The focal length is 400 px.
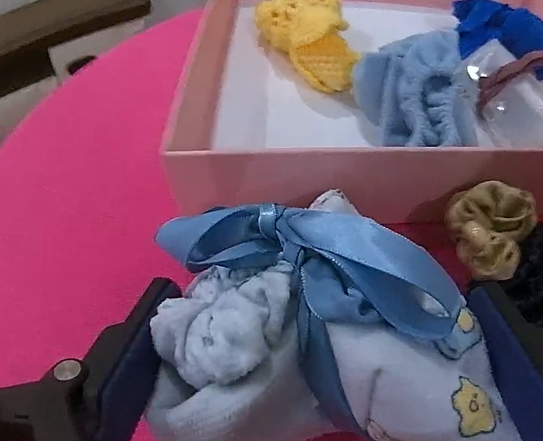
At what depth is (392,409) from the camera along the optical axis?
77mm

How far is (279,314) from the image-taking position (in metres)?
0.090

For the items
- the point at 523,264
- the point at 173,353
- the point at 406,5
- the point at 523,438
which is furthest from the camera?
the point at 406,5

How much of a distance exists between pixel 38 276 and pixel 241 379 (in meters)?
0.152

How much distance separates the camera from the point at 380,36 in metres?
0.292

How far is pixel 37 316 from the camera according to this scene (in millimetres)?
177

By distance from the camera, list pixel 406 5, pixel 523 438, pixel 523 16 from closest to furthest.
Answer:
1. pixel 523 438
2. pixel 523 16
3. pixel 406 5

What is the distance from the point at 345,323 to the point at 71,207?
0.179 m

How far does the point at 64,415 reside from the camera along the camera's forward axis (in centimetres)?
6.2

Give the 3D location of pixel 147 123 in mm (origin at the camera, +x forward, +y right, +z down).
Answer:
(244, -78, -58)

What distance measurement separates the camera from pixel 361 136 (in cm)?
22.9

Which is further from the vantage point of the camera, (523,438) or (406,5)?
(406,5)

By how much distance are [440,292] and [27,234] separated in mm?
207

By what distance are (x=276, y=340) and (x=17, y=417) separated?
5.9 cm

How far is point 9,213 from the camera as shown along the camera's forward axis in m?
0.207

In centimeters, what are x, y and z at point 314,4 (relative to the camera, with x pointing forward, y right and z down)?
(24.5, 2.6, -14.2)

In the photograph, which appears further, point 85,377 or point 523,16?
point 523,16

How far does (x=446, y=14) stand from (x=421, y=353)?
34.2 centimetres

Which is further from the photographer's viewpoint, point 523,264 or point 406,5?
point 406,5

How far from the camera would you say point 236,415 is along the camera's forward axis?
0.083 m

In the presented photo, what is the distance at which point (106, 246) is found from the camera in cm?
19.9

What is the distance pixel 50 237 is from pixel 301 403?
0.167 metres

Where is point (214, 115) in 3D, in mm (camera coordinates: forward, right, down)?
(232, -34, -60)
